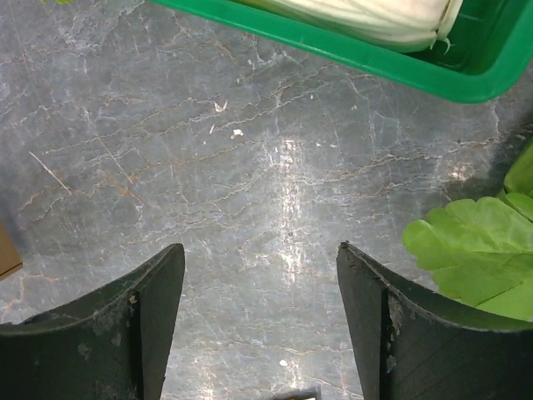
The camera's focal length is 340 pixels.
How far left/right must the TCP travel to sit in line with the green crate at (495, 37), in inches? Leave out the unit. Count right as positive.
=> 4.3
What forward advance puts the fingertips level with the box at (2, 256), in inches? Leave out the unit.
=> 4.9
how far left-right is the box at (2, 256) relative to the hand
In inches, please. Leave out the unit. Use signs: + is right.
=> -11.4
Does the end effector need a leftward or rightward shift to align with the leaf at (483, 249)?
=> right
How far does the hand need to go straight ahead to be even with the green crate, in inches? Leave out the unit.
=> 3.0
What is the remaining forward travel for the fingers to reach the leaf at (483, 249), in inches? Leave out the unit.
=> 0.8
